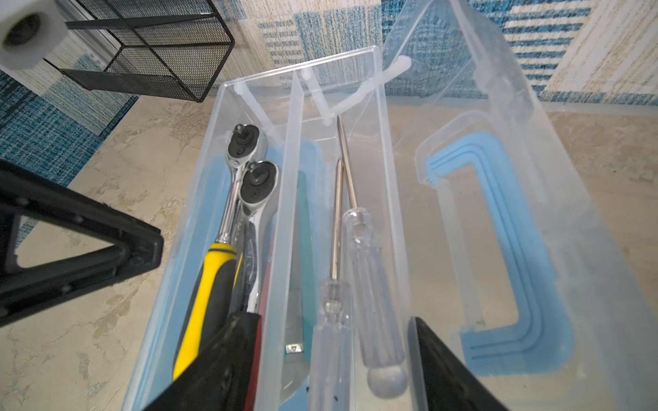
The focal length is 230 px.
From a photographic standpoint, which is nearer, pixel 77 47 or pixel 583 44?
pixel 583 44

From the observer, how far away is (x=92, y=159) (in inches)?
19.79

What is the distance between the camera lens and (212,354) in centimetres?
6.3

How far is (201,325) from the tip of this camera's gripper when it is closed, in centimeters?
5.3

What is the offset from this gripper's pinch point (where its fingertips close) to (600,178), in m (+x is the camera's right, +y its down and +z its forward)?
(0.280, -0.074, 0.140)

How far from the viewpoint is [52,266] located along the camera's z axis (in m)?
0.090

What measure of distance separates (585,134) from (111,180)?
736 millimetres

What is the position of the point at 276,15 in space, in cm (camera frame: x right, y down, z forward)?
(-7.5, -26.4, 35.0)

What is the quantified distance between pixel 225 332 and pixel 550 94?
1.424 feet

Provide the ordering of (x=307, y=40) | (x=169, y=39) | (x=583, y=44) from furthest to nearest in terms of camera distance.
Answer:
(x=169, y=39)
(x=307, y=40)
(x=583, y=44)

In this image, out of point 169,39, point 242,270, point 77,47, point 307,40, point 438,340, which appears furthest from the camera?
point 77,47

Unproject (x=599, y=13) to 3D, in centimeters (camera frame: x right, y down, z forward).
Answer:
(27.4, -17.7, 23.1)

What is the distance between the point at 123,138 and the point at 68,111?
0.142 m

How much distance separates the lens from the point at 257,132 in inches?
6.14

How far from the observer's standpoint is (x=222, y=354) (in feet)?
0.210

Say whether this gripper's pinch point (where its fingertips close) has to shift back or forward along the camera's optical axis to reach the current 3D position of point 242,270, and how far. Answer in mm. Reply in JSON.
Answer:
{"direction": "forward", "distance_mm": 23}

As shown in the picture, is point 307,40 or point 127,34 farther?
point 127,34

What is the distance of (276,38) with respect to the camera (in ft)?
1.247

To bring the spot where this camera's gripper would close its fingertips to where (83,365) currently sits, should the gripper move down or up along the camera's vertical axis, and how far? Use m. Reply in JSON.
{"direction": "down", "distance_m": 0.145}

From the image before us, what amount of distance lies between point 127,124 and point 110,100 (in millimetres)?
125

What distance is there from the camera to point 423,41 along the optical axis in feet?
1.006

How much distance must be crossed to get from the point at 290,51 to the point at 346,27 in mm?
108

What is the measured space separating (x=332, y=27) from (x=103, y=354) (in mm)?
513

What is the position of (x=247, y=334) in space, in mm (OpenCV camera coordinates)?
(-26, 41, 77)

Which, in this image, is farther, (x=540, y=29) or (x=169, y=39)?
(x=169, y=39)

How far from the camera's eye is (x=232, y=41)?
1.230 ft

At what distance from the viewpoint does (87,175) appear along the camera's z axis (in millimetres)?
483
